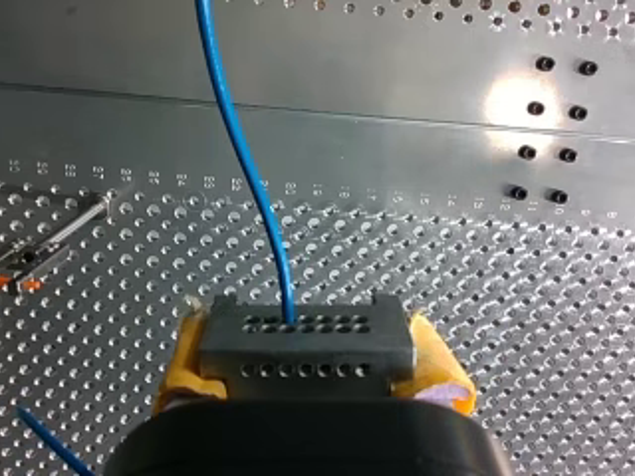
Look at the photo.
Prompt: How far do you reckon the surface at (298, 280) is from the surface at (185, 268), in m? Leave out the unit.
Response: 0.087

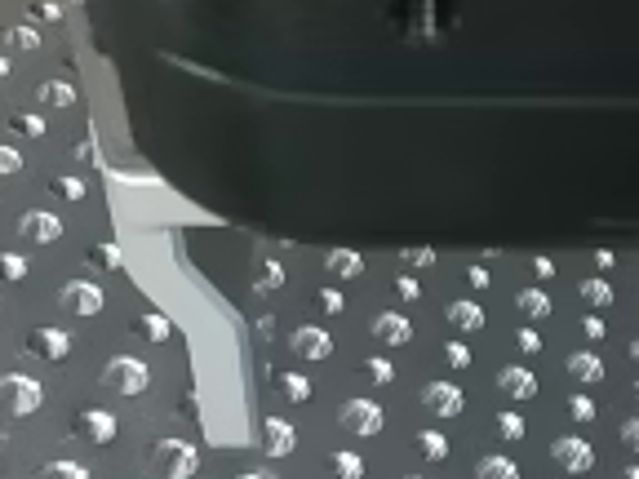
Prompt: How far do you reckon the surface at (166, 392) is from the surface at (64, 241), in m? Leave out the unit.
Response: 0.040

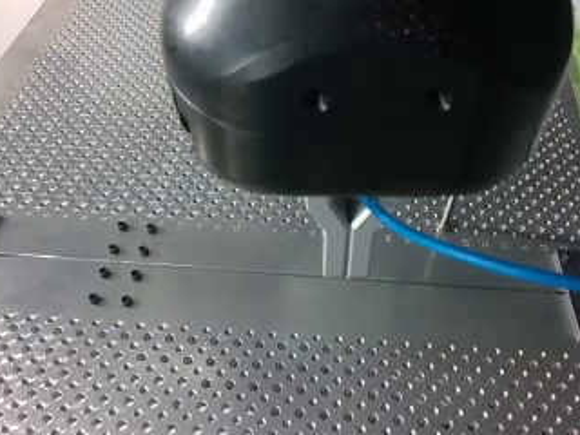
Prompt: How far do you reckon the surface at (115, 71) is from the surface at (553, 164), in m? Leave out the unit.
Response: 0.581

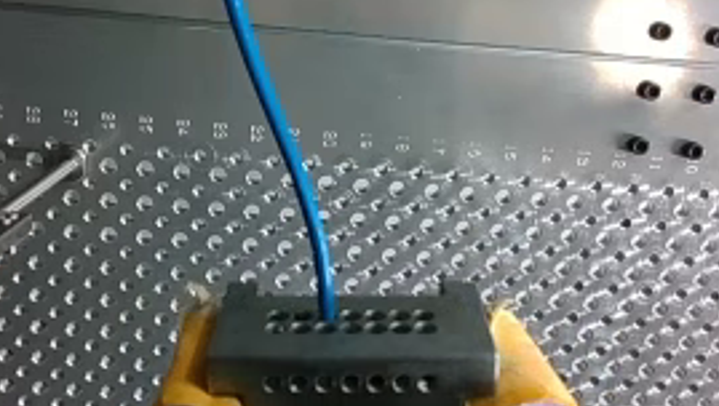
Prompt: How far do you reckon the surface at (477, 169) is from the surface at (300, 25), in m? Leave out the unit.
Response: 0.124

